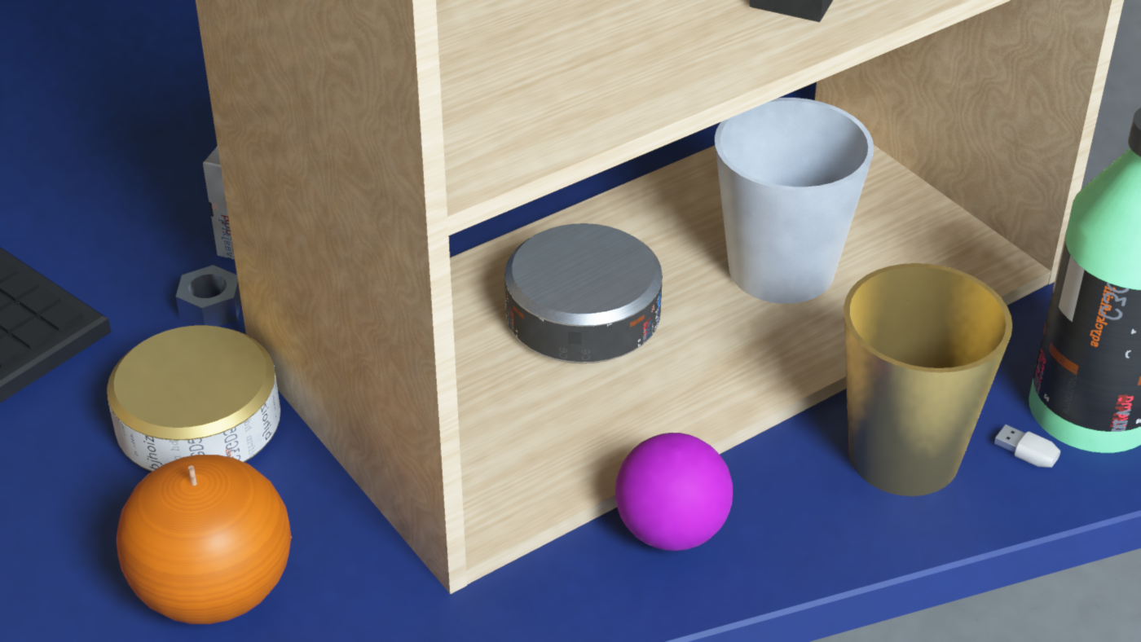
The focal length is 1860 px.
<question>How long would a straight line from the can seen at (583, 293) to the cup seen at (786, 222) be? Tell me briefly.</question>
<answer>It comes to 0.114 m.</answer>
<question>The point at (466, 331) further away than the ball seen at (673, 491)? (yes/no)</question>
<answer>yes</answer>
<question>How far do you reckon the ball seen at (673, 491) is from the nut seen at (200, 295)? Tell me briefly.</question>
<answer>roughly 0.325 m</answer>
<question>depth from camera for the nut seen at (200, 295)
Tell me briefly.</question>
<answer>Roughly 1.043 m from the viewpoint.</answer>
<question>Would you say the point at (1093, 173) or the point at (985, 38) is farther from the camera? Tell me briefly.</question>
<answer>I'd go with the point at (1093, 173).</answer>
